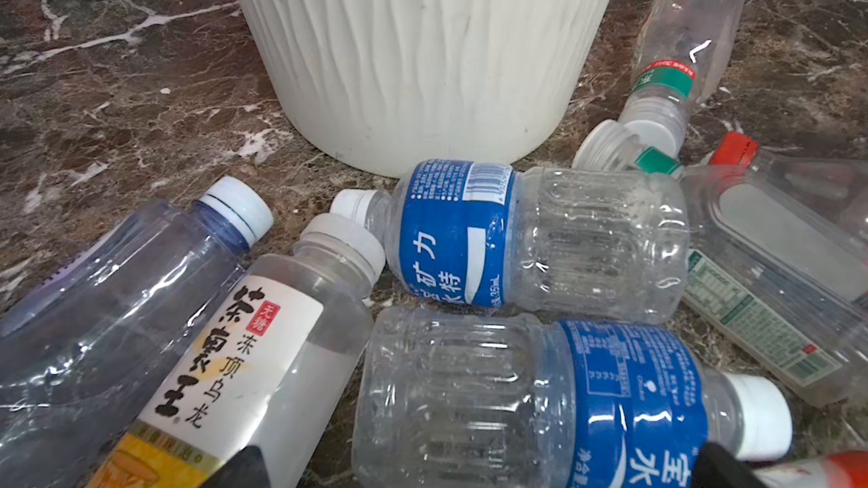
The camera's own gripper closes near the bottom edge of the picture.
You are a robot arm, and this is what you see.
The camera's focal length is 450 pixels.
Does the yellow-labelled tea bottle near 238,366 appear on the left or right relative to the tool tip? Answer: left
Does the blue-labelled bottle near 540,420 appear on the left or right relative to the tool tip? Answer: right
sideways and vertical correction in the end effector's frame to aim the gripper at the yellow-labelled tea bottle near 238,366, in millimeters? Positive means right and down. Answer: (-78, 23)
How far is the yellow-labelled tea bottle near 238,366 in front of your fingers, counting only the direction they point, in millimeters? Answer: 52
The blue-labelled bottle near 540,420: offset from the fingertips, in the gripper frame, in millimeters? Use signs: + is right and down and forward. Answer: (23, 36, 41)
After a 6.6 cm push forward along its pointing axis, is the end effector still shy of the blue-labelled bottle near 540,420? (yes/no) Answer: No.
